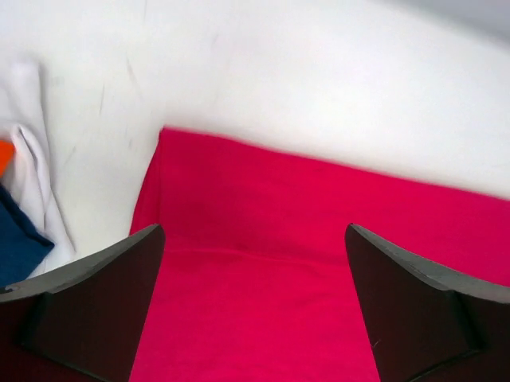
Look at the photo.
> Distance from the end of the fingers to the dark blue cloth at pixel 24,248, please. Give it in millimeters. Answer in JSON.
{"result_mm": 228}
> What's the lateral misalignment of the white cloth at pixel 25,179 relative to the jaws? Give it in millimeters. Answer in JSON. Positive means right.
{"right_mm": -204}
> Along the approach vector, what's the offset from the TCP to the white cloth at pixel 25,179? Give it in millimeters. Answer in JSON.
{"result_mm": 103}
